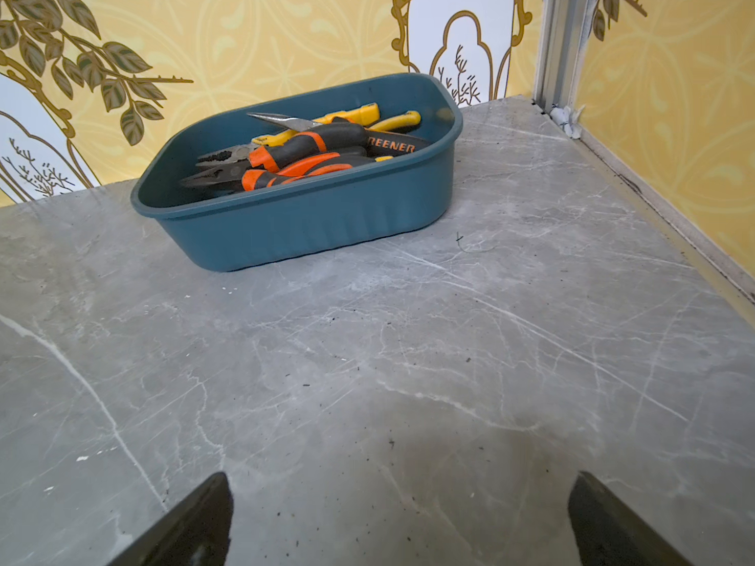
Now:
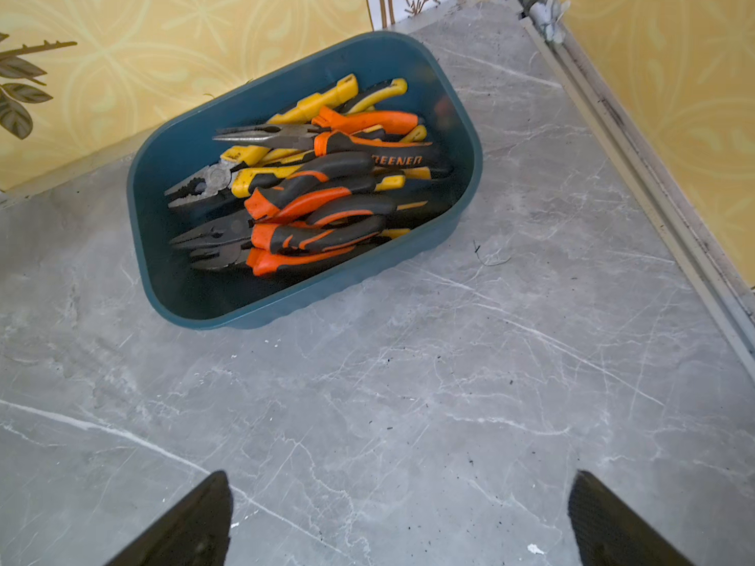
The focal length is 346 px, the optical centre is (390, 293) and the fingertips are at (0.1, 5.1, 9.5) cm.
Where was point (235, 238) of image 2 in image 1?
[230, 179]
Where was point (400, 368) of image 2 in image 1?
[342, 328]
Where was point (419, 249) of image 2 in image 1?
[395, 219]
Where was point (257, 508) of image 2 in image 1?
[116, 445]
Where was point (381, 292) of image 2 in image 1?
[350, 262]
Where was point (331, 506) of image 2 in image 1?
[197, 461]
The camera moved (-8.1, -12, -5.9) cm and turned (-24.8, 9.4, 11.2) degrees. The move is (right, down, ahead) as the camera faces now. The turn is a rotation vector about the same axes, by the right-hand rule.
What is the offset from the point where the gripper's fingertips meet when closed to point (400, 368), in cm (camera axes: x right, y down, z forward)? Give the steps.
Same point in image 1: (342, 328)
Lens distortion: small
Without the rotation = (342, 328) rotated by (24.8, -9.4, -11.2) degrees = (271, 189)
Parallax in y = 189 - 368 = -179 px
Pixels from centre = 189 - 293 = -104 px
Depth = (focal length * move down - pixels from centre * move ahead) / parallax = (346 * (-12) - (-104) * (-5.9)) / (-179) = (-4152 - 613.6) / (-179) = -4765.6 / (-179) = 26.6 cm
Right of the camera: about 0.7 cm
Down from the camera: about 5.4 cm
From the fingertips = (right, down, depth) - fingertips = (0.7, 5.4, 26.6) - (0.1, 5.1, 9.5) = (0.6, 0.3, 17.1) cm
Between the fingers? no
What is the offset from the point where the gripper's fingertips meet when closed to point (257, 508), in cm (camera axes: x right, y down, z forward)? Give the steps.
Same point in image 1: (116, 445)
Lens distortion: small
Without the rotation = (116, 445) rotated by (24.8, -9.4, -11.2) degrees = (77, 351)
Parallax in x = 77 - 257 = -180 px
Pixels from centre = 77 - 390 = -313 px
Depth = (focal length * move right - pixels from centre * move ahead) / parallax = (346 * (-8.1) - (-313) * (-5.9)) / (-180) = (-2802.6 - 1846.7) / (-180) = -4649.3 / (-180) = 25.8 cm
Right of the camera: about -10.1 cm
Down from the camera: about 15.0 cm
From the fingertips = (right, down, depth) - fingertips = (-10.1, 15.0, 25.8) - (0.1, 5.1, 9.5) = (-10.2, 9.9, 16.3) cm
Between the fingers? no
